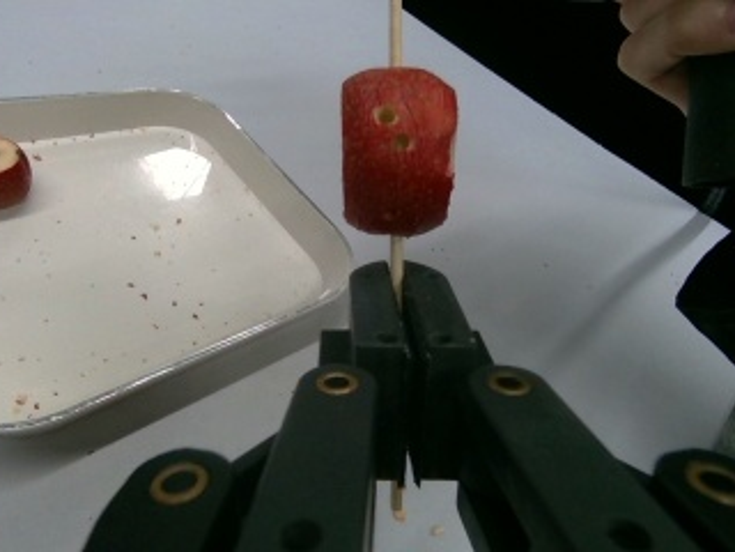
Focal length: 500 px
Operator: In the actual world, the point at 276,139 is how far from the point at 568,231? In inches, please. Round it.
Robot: The 3D distance between the point at 276,139 and the point at 568,231 comes to 7 inches.
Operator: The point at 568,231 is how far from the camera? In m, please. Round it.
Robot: The camera is separated from the point at 568,231 by 0.32 metres.
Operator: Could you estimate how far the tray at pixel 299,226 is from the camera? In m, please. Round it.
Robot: The depth of the tray at pixel 299,226 is 0.22 metres.
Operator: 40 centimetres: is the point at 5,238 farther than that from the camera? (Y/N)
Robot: N.
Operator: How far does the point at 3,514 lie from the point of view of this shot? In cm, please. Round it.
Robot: Measured from the camera, the point at 3,514 is 12 centimetres away.
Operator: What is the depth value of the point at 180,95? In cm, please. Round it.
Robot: The point at 180,95 sits 25 centimetres from the camera.
